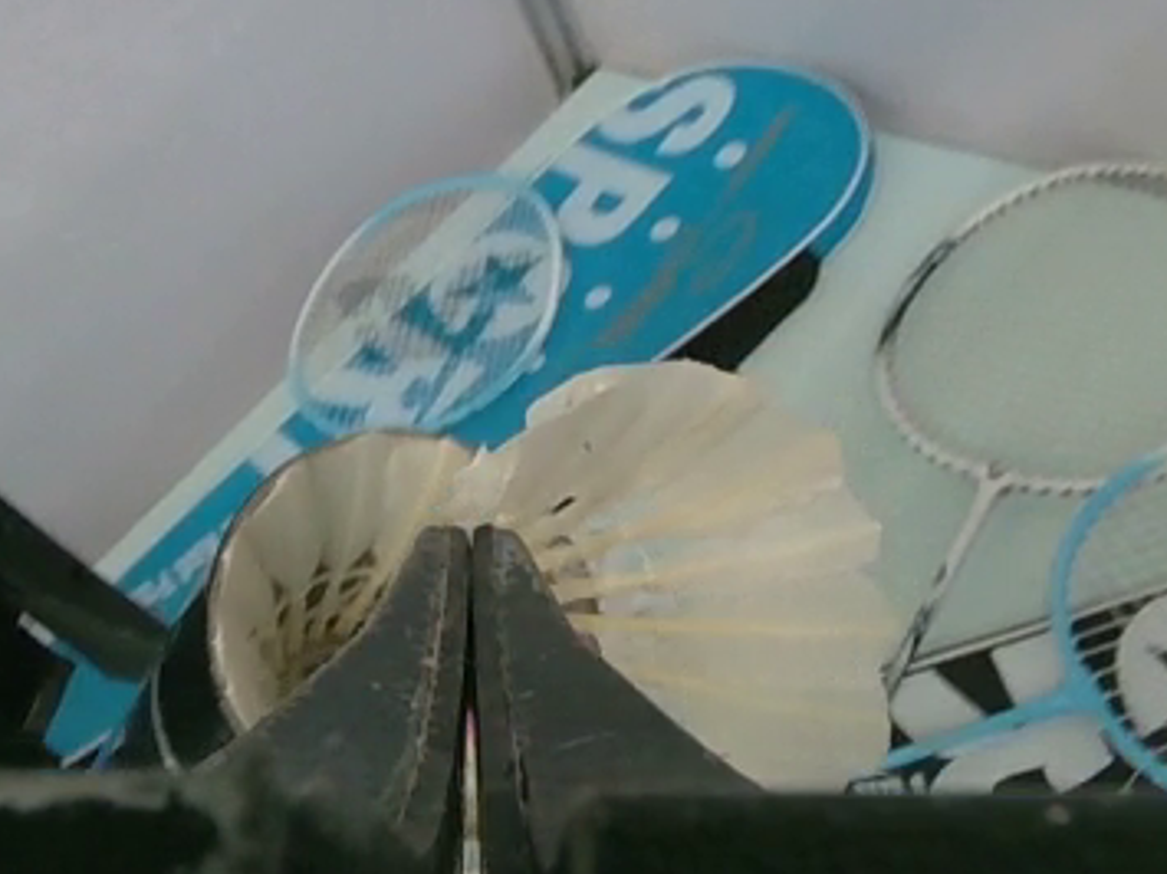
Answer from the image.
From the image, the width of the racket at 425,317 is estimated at 224 millimetres.
